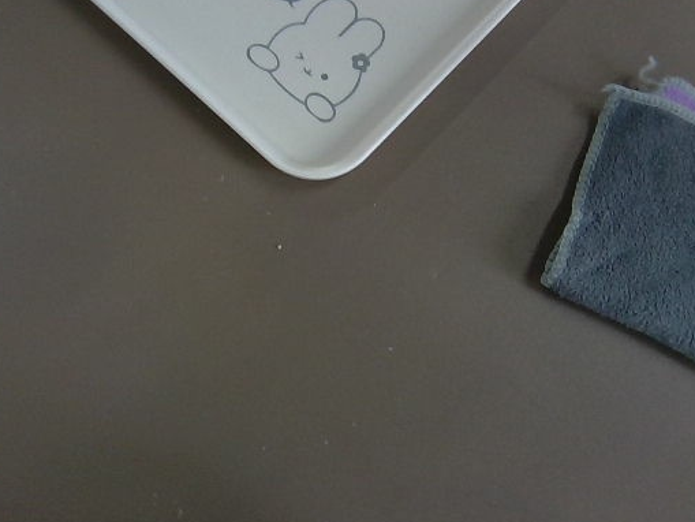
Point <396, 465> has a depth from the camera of 11.8 in.
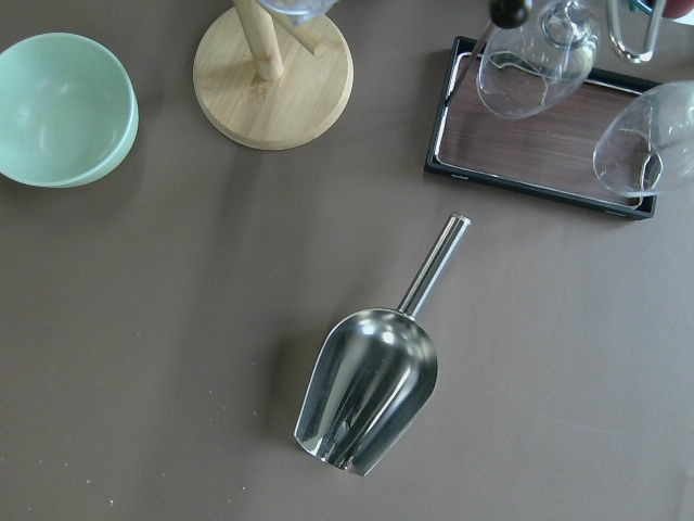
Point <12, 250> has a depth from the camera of 17.9 in.
